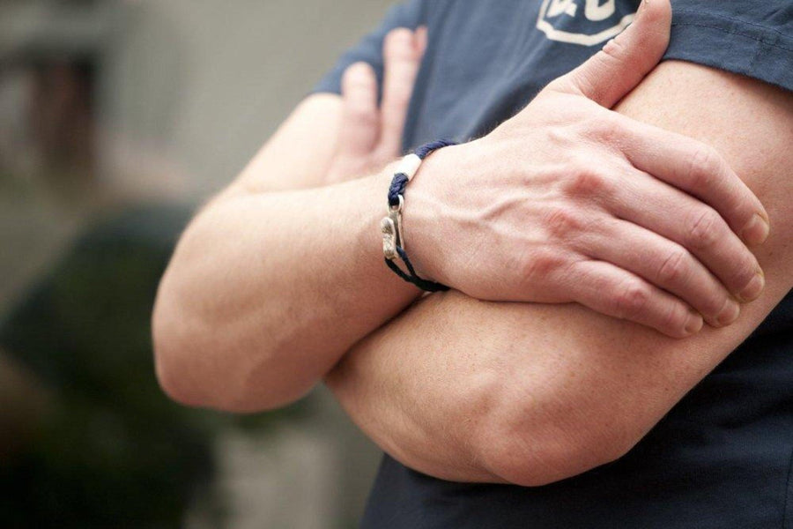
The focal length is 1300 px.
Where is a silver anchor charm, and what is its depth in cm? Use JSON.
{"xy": [391, 233], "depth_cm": 64.2}
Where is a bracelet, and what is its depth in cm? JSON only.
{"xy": [396, 217], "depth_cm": 64.3}
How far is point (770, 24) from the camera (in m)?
0.58
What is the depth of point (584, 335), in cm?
59.4
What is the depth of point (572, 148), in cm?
59.2
